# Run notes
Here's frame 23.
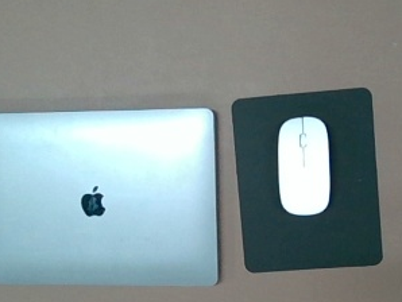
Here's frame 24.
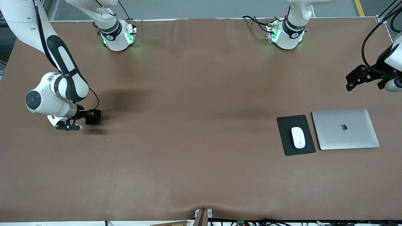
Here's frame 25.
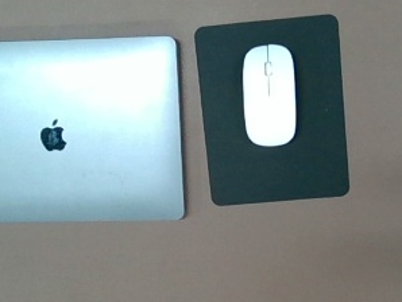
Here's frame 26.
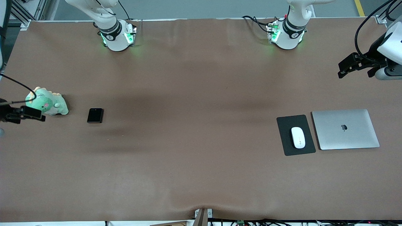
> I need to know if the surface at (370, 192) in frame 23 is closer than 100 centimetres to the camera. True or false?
True
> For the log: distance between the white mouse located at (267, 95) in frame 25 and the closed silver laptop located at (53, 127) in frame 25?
25.4 centimetres
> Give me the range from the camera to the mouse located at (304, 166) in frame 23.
59.0 centimetres
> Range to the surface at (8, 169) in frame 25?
65.6 centimetres
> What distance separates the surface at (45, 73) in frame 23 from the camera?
67.1 centimetres
